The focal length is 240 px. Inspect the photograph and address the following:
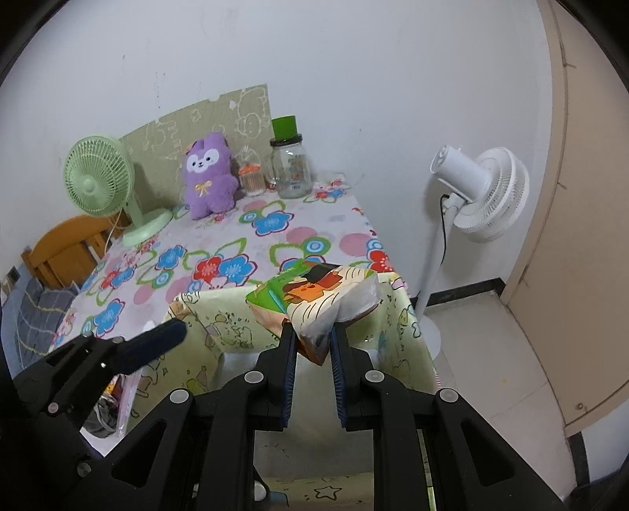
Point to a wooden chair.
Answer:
(67, 248)

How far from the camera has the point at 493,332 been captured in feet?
3.039

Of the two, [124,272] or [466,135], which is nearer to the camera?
[124,272]

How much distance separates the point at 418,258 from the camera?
88.1cm

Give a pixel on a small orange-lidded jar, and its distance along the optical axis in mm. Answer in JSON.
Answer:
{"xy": [252, 179], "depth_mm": 561}

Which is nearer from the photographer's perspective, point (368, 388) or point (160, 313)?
point (368, 388)

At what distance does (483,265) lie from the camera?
3.176 feet

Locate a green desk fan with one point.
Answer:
(98, 185)

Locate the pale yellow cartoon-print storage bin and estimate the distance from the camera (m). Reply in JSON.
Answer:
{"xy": [212, 315], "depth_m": 0.201}

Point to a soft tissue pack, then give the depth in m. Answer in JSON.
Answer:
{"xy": [315, 299], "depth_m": 0.114}

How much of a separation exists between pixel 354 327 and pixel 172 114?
2.253 feet

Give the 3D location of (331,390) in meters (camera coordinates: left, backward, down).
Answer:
(-0.017, -0.204, 0.111)

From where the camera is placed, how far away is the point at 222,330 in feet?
0.701

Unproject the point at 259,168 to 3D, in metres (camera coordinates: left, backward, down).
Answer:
(0.126, -0.526, -0.239)

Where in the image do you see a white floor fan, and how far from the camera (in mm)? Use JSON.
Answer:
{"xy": [484, 193], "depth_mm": 486}

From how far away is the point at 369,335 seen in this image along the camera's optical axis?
0.215 metres

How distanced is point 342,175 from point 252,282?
42.2cm

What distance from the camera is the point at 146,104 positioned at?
0.436 meters

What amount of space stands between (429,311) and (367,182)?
2.505 ft

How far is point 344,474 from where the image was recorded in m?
0.141

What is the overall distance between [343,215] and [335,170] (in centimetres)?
26.4

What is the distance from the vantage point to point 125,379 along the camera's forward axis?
0.214 m

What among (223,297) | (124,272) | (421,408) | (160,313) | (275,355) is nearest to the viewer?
(421,408)
